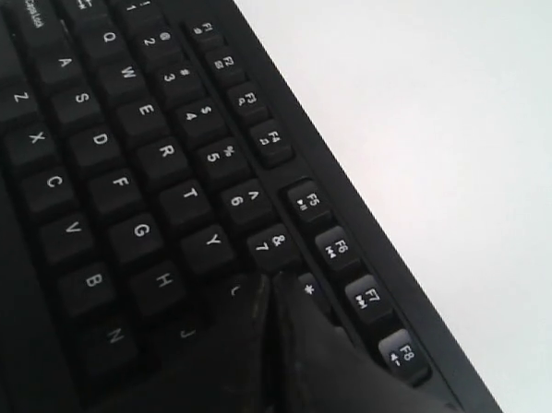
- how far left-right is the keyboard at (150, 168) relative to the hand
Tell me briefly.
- Close to 4 cm to the left.
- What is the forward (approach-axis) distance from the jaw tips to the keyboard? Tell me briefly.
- 5 cm or so.
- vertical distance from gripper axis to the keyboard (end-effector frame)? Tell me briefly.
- Target offset 3 cm up.
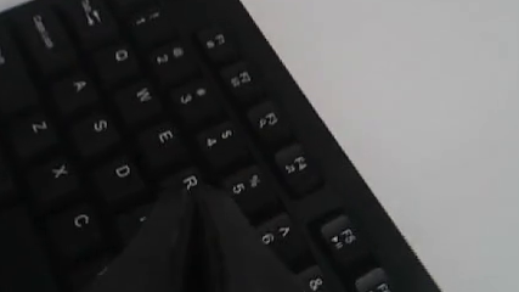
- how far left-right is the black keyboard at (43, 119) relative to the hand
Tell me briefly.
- Close to 5 cm to the left.
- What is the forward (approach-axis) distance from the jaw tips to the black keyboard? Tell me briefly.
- 9 cm or so.
